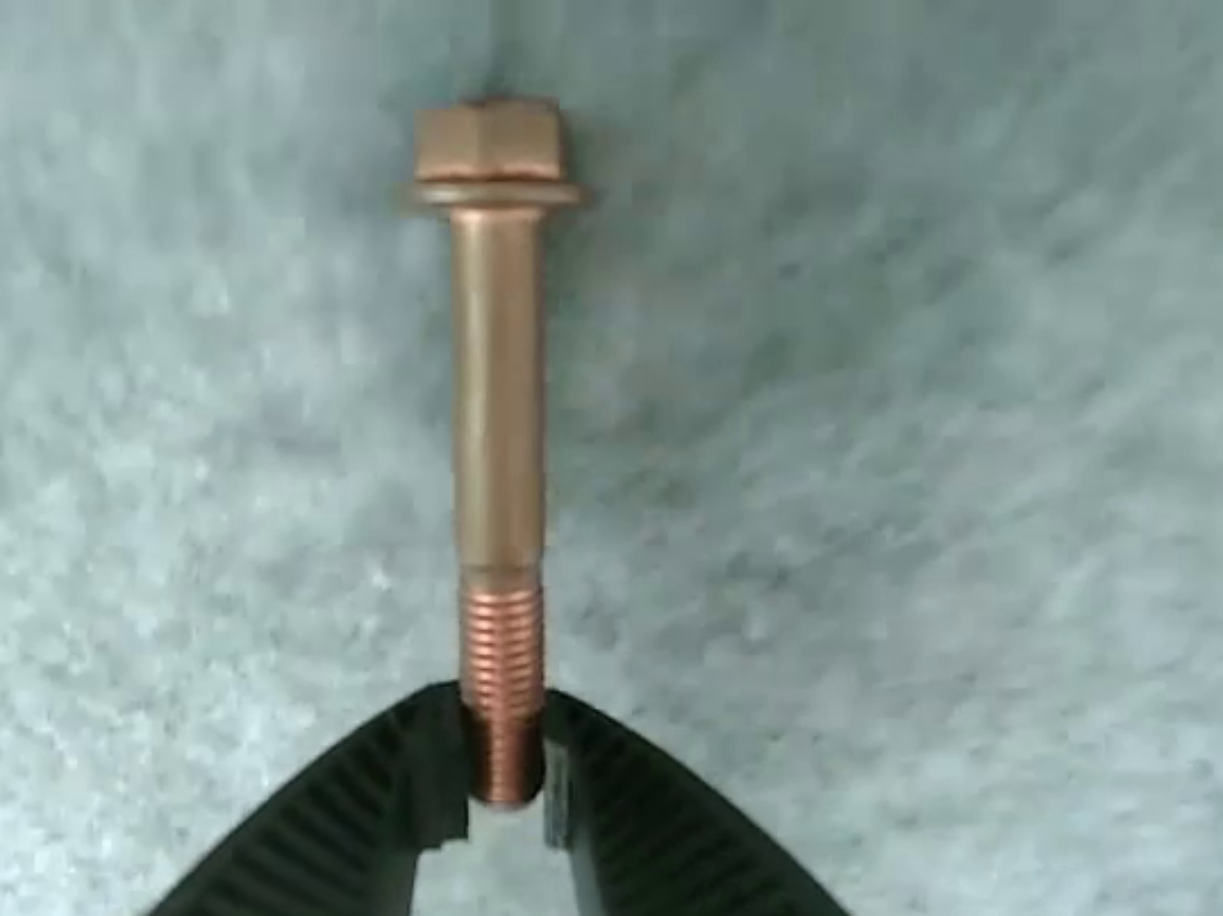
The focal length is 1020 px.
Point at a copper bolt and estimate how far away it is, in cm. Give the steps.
Position in the image: (496, 435)
Edges: (489, 100), (544, 700)
Size in the image = sqrt((544 - 489)**2 + (700 - 100)**2) = 603 px
True size ~ 6.6 cm
Distance from the camera = focal length * true size / size in the image = 1020 * 6.6 / 603 = 11.2 cm
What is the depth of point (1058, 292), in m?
0.118
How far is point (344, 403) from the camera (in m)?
0.129
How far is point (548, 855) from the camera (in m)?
0.188
